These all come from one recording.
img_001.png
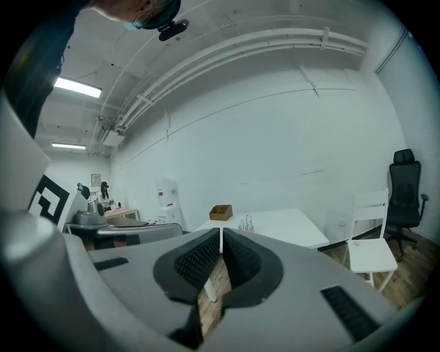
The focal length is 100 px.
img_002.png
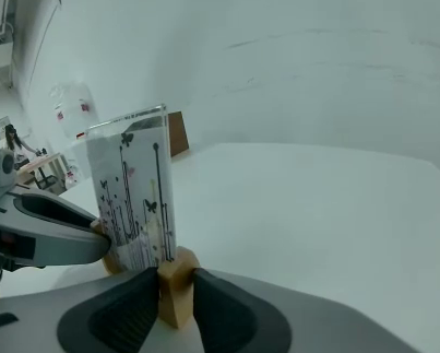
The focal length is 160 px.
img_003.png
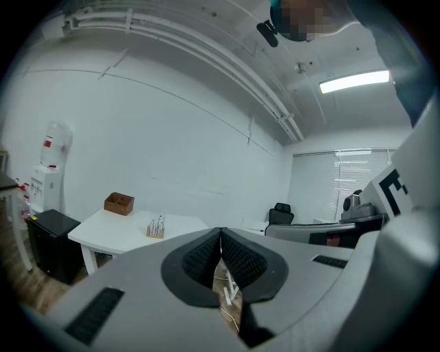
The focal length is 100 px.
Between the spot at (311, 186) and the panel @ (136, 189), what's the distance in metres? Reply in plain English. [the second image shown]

The distance is about 0.26 meters.

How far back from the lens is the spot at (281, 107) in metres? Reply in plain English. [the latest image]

It's about 1.46 meters away.

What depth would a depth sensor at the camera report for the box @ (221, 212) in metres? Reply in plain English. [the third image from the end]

It's about 1.03 meters away.

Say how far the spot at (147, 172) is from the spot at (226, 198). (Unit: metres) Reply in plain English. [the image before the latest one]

It's about 0.18 meters.

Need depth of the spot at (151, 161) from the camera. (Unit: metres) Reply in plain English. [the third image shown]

Depth: 1.00 meters.

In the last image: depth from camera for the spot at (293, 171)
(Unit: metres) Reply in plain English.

2.18 meters from the camera.

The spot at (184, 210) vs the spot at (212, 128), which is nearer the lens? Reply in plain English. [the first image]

It's the spot at (212, 128).

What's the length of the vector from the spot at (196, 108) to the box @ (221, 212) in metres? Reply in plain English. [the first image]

About 1.64 meters apart.

